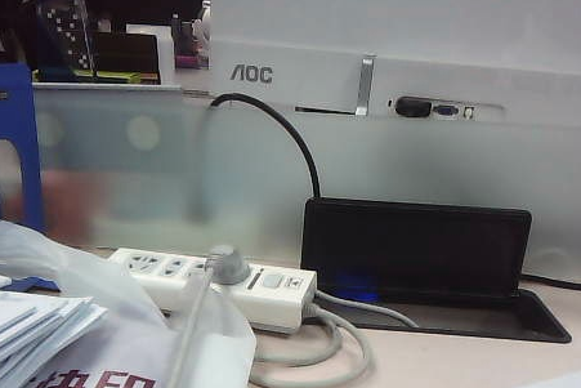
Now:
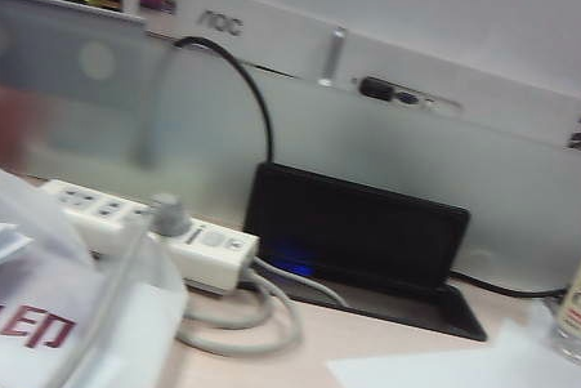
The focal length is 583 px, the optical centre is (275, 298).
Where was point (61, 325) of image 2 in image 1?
[142, 385]
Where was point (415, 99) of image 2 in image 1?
[455, 110]
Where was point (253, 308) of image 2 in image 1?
[322, 342]
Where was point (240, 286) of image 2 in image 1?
[305, 322]
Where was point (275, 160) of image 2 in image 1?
[322, 194]
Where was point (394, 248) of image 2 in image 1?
[457, 260]
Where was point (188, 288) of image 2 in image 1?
[256, 331]
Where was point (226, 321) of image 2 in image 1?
[297, 359]
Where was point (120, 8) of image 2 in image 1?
[158, 78]
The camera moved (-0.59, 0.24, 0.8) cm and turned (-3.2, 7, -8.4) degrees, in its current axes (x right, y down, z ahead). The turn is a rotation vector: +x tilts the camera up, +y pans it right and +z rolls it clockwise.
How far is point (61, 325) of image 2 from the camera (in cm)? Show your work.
Same point in image 1: (142, 385)
Lens distortion: small
With the camera's turn undone = (142, 385) rotated by (3.2, -7, 8.4) degrees = (56, 328)
Disparity in x = 56 - 61 = -5 px, too small to triangulate
Depth ≈ 34.6 cm
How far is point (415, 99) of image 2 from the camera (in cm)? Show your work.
Same point in image 1: (455, 110)
Lens distortion: small
With the camera's turn undone = (455, 110) rotated by (3.2, -7, 8.4) degrees = (409, 103)
Disparity in x = 409 - 415 = -6 px, too small to triangulate
Depth ≈ 72.3 cm
